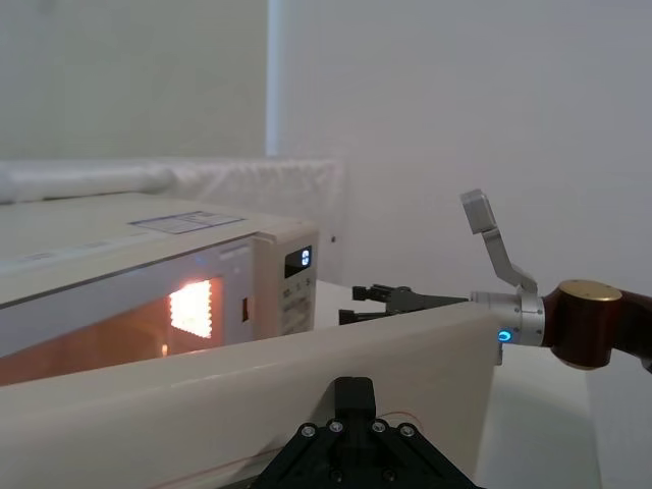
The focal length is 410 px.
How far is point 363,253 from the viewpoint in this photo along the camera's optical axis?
3.468 ft

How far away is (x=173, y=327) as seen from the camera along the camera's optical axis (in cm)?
38.0

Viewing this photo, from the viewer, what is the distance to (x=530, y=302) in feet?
1.40

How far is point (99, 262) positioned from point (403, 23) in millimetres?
881

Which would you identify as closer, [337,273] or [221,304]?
[221,304]

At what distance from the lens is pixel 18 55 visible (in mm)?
503

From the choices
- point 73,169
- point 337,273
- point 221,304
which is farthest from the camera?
point 337,273

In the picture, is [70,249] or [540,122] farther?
[540,122]

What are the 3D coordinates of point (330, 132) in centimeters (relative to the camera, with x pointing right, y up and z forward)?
(0.2, 28.2, 102.0)

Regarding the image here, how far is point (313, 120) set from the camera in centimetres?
102.7

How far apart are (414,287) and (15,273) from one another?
897 mm

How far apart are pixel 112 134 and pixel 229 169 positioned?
18.8 cm

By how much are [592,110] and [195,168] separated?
30.57 inches

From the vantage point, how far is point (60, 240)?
0.30m

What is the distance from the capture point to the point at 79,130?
1.926ft

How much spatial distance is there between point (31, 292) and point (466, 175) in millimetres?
880

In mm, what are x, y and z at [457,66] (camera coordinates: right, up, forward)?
(282, 392, 883)

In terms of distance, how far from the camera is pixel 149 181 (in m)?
0.57

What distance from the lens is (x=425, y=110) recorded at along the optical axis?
3.047 feet

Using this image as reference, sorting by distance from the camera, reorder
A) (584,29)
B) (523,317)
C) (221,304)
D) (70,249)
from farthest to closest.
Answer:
1. (584,29)
2. (523,317)
3. (221,304)
4. (70,249)

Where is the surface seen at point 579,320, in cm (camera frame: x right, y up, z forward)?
(25.5, -7.8, 41.0)

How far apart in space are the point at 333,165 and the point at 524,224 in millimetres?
461

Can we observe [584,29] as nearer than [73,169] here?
No
